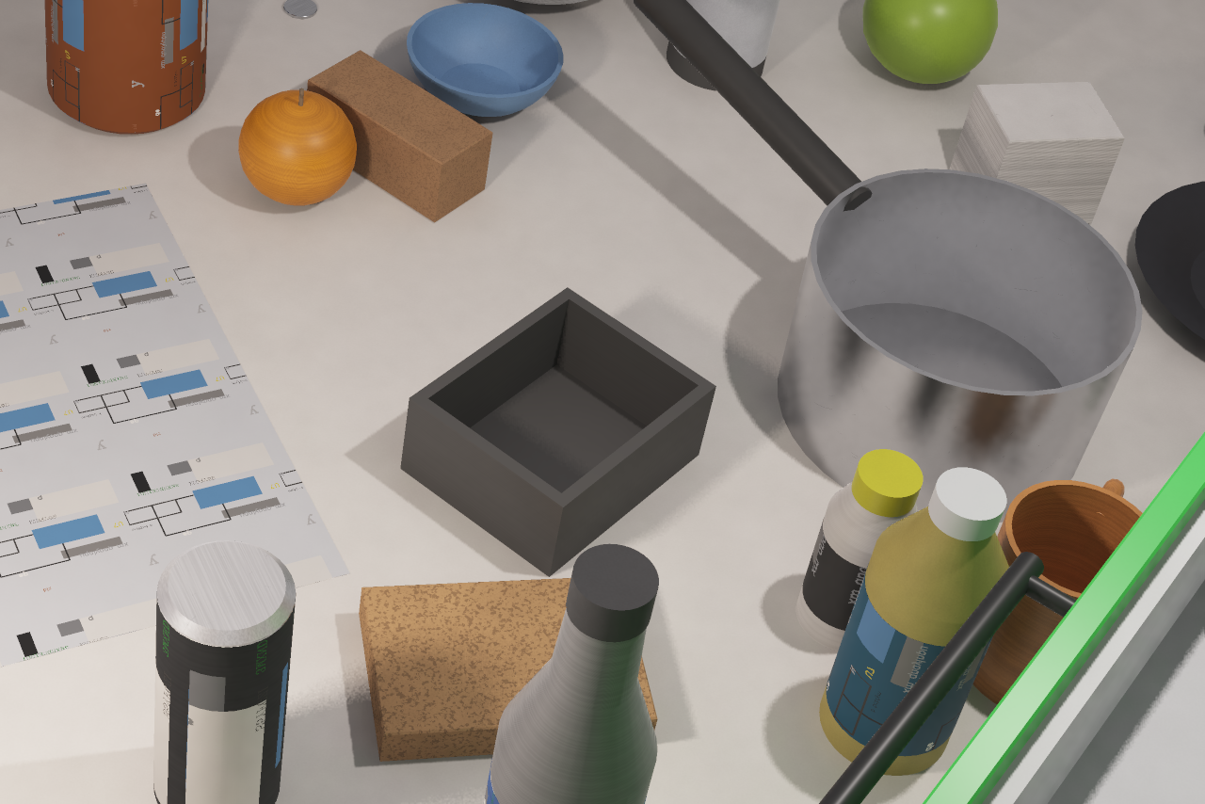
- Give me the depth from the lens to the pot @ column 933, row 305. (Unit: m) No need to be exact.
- approx. 1.3m
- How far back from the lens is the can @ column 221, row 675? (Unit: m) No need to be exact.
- approx. 0.9m
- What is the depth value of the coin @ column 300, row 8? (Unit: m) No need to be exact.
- approx. 1.4m
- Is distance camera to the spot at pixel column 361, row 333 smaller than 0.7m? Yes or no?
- no
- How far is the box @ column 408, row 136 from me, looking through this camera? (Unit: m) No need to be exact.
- approx. 1.2m
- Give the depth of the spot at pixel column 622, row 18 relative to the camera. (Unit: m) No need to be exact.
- approx. 1.4m
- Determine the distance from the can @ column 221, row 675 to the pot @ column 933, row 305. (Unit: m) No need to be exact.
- approx. 0.5m
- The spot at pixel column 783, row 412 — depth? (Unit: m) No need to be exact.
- approx. 1.2m
